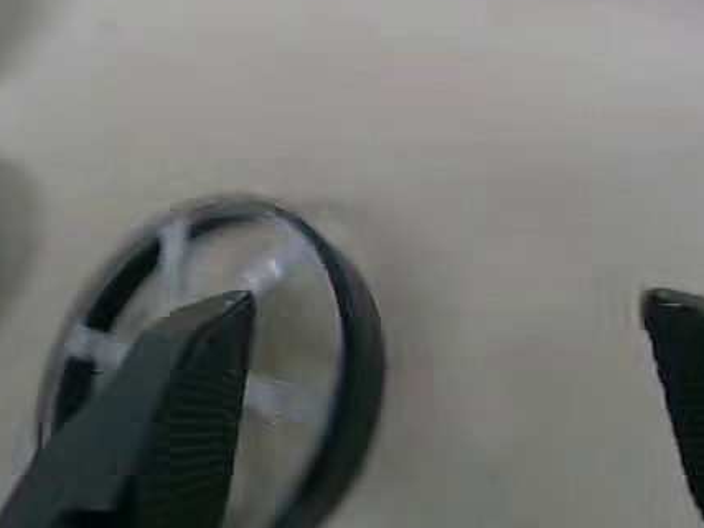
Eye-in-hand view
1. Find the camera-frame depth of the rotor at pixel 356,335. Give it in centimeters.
~13.1 cm
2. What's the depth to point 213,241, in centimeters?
~18.4 cm
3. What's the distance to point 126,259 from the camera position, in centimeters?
~16.4 cm
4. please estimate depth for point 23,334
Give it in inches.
~7.2 in
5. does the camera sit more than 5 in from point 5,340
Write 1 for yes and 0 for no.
1
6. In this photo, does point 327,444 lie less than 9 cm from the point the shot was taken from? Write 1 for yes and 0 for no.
0
